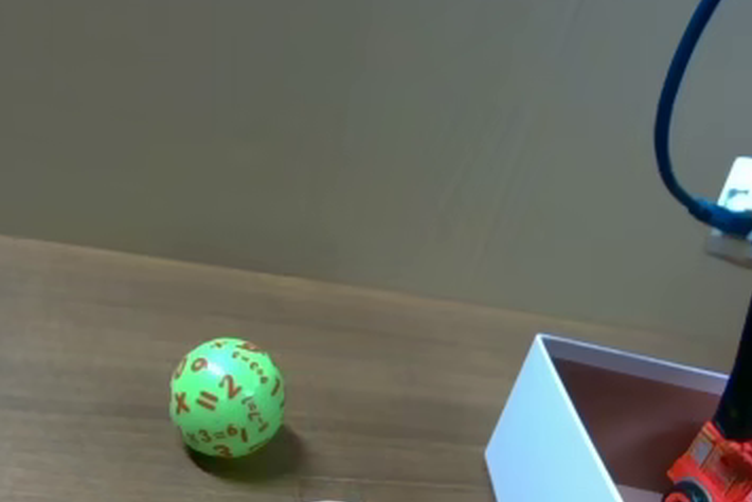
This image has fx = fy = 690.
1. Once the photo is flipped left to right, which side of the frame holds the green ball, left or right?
right
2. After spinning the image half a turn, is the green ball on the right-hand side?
yes
